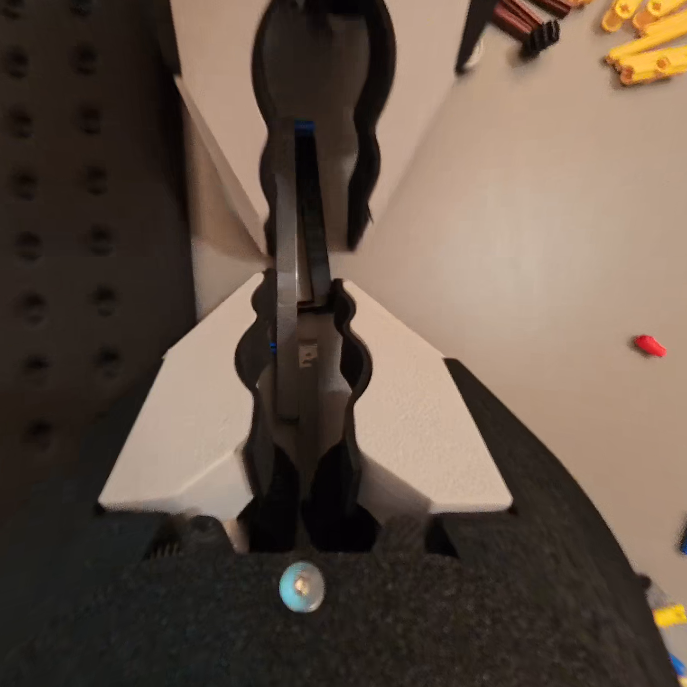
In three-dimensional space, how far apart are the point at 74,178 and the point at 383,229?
4.6 inches.

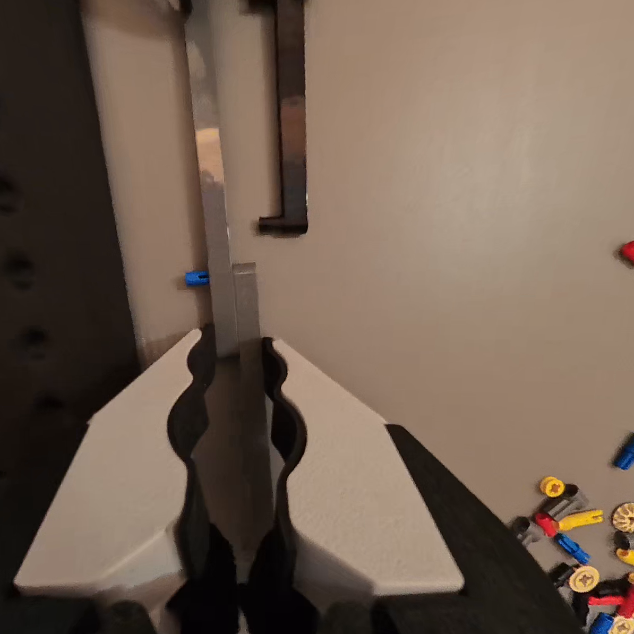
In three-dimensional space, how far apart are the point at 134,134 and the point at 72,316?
2.5 inches.

